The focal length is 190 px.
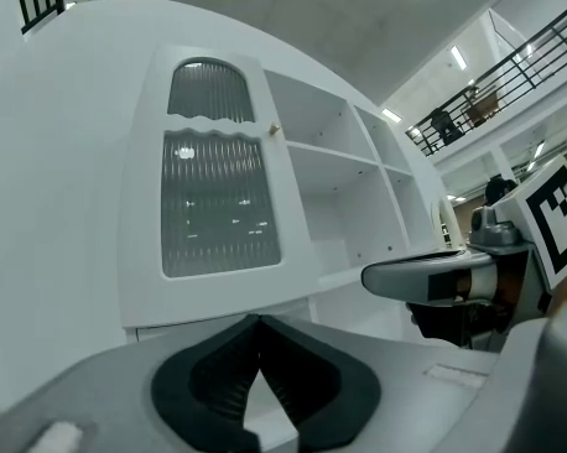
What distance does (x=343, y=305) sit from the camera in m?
0.635

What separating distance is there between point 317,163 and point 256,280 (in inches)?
14.94

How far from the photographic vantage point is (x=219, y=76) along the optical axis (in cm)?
35.5

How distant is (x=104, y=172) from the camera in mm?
366

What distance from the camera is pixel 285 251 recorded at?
293mm

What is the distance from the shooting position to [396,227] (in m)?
0.551

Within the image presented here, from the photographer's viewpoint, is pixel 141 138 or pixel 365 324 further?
pixel 365 324

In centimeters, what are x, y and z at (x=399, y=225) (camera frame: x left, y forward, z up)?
(-35.7, 54.4, 0.2)

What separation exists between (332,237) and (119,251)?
2.124 ft

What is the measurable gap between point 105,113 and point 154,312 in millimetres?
680

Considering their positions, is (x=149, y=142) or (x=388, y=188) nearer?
(x=149, y=142)

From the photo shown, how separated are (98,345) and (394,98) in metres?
6.426

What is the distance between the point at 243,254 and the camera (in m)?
0.270

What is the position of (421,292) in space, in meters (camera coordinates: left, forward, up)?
(-0.095, 0.112, -0.044)

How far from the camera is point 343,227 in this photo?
73.3cm

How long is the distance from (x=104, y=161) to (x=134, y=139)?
0.311m

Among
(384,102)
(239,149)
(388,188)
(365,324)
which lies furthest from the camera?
(384,102)

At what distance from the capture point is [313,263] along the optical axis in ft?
1.021

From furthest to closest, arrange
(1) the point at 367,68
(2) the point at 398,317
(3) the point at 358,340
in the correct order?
(1) the point at 367,68 > (2) the point at 398,317 > (3) the point at 358,340

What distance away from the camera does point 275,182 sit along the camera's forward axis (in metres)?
0.323

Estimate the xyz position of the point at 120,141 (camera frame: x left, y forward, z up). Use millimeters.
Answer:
(481, 406, 262)

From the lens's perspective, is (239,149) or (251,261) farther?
(239,149)

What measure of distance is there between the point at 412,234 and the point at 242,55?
902 millimetres
